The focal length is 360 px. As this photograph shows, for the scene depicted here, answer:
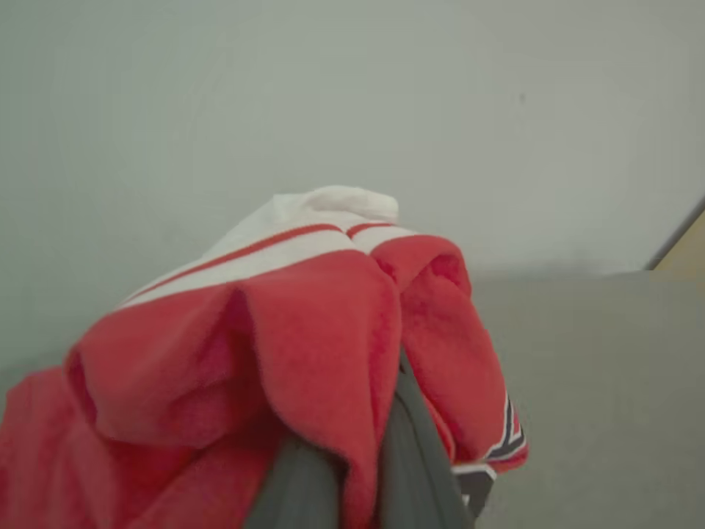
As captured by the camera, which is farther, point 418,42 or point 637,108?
point 637,108

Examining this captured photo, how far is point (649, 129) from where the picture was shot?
490 millimetres

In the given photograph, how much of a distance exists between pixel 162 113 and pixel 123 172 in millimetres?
57

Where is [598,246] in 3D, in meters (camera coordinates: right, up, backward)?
(0.457, 0.035, -0.641)

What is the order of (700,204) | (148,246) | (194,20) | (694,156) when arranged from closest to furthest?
(194,20)
(148,246)
(694,156)
(700,204)

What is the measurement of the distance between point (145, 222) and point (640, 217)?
78.5 centimetres

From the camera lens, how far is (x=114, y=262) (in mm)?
330

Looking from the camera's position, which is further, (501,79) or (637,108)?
(637,108)

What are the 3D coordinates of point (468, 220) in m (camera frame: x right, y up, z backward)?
(0.152, 0.058, -0.468)

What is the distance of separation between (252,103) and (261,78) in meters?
0.020

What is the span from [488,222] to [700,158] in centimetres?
45.9

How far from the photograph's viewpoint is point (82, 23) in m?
0.230

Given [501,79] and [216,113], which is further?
[501,79]

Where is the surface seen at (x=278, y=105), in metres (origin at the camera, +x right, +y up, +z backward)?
(-0.061, 0.130, -0.304)

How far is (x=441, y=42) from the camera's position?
0.321 meters

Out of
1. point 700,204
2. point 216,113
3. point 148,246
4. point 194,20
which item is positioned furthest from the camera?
point 700,204

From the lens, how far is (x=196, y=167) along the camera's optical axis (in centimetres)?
30.9

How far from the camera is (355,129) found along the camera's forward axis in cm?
34.0

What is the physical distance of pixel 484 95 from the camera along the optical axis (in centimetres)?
36.6

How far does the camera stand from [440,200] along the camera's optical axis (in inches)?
16.97

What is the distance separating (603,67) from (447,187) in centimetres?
21.9

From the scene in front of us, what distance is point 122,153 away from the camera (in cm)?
28.2

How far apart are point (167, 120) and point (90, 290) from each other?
18.0 centimetres
